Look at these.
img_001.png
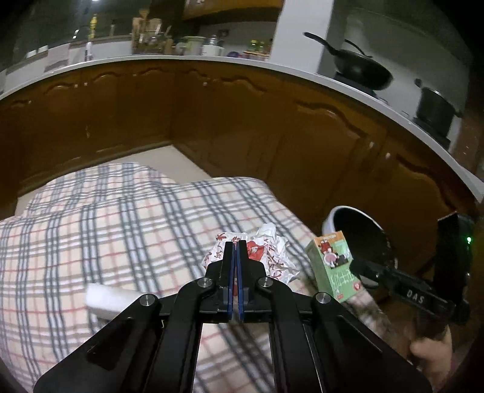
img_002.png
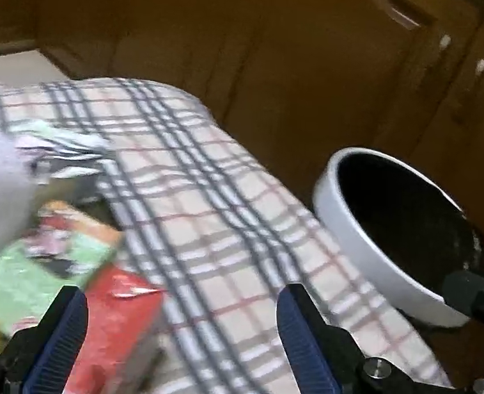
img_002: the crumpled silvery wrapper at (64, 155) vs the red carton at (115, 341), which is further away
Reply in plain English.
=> Looks like the crumpled silvery wrapper.
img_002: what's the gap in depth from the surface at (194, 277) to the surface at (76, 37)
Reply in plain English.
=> Roughly 903 millimetres.
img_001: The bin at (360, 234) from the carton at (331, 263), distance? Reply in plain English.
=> It's about 302 millimetres.
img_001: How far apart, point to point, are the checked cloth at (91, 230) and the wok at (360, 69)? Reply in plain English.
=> Just about 1040 millimetres.
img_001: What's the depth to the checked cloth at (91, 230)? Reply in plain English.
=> 237 millimetres or so.
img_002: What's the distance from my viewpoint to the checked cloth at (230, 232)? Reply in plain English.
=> That's 276 millimetres.
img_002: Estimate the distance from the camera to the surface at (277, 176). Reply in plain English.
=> Approximately 853 millimetres.
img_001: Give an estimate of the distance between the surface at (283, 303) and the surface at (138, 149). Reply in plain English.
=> Approximately 1514 millimetres.
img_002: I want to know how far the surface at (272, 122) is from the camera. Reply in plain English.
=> Depth: 814 millimetres.
